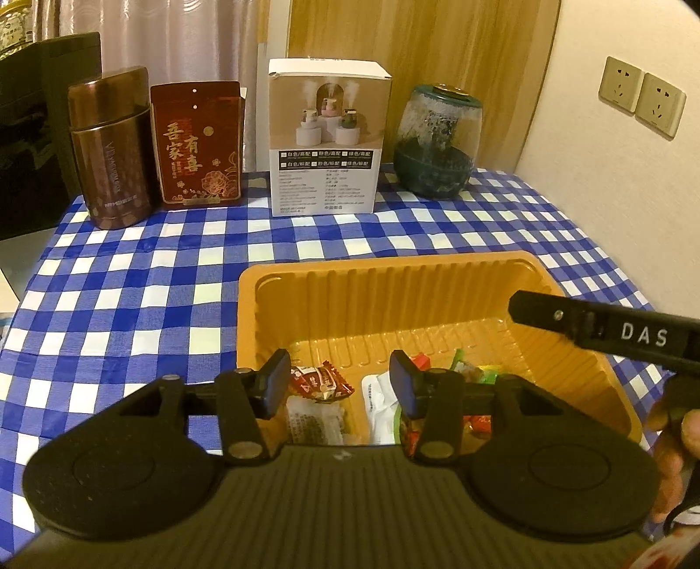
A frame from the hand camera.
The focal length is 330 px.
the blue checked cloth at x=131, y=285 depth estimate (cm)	28.5
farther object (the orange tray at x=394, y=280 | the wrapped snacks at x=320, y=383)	orange tray
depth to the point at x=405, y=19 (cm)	37.4
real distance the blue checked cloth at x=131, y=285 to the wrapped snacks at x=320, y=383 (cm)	22.0
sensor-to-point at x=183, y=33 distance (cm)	86.2
